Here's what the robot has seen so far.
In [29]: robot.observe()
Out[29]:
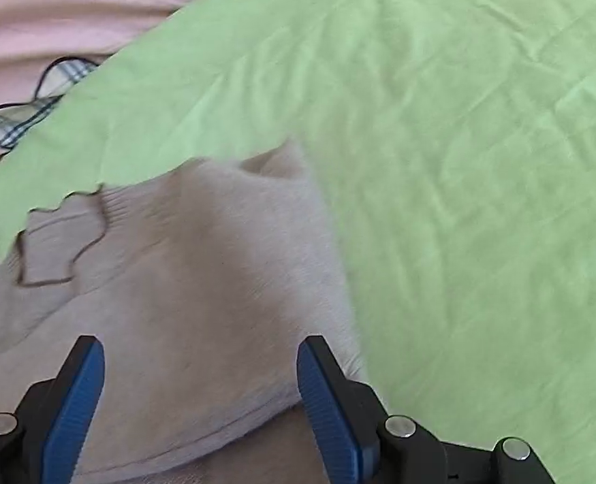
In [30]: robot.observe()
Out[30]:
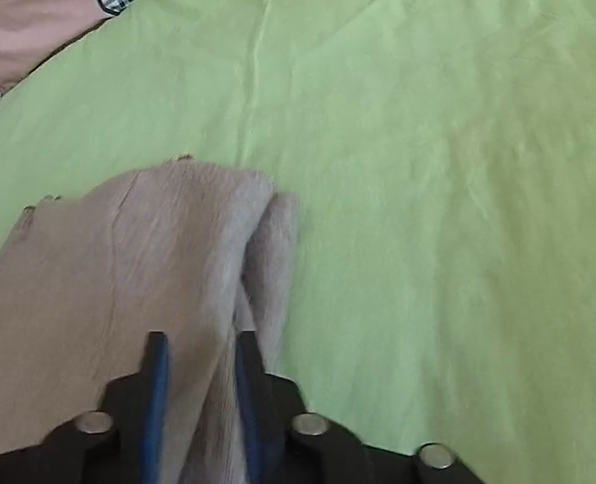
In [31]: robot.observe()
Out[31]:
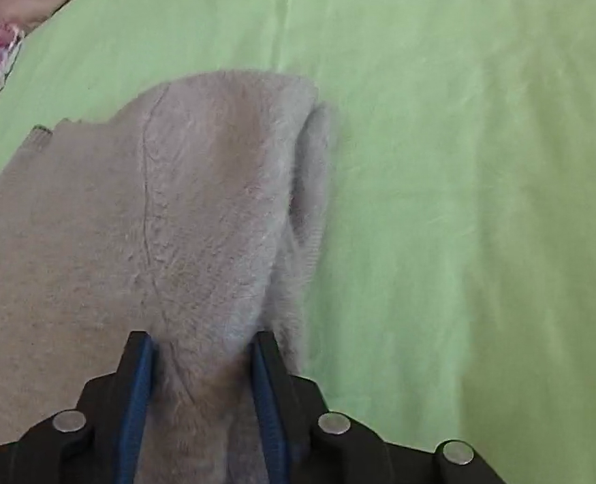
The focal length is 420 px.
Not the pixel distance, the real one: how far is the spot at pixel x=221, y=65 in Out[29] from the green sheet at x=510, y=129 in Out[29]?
25.5 cm
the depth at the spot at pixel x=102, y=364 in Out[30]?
14.3 cm
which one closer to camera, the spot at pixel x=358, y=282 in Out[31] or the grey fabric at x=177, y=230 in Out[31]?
The grey fabric at x=177, y=230 in Out[31]
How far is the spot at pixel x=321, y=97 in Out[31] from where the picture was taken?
20.9 cm
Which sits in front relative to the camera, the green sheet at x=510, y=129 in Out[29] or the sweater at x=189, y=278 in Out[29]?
The green sheet
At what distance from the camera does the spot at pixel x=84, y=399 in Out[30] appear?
13.6 cm
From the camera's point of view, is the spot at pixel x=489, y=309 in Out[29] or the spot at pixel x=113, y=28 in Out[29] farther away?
The spot at pixel x=113, y=28 in Out[29]
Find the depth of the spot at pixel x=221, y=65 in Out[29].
34.8 cm
